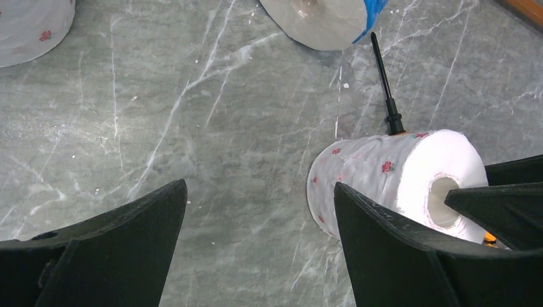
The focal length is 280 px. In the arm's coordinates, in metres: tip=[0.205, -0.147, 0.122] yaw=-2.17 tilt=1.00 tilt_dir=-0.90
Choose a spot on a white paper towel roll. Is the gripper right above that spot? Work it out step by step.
White paper towel roll: pixel (404, 169)
Where the gripper would land: (210, 179)
Error right in the image ≈ 0.102 m
Error up in the image ≈ 0.010 m
Image right, in the arm's axes = (cos(yaw), sin(yaw)) = (cos(-2.17), sin(-2.17)) = (-0.564, -0.826)
Image up, in the arm's axes = (-sin(yaw), cos(yaw)) = (0.826, -0.564)
Move = error right * image right + error up * image up = 0.102 * (-0.564, -0.826) + 0.010 * (0.826, -0.564) = (-0.049, -0.090) m
New position = tip + move = (0.205, -0.147) + (-0.049, -0.090) = (0.156, -0.237) m
Length of the move = sqrt((-0.049)^2 + (-0.090)^2) = 0.102 m
Lined up (within 0.02 m)? 0.102 >= 0.02, so no
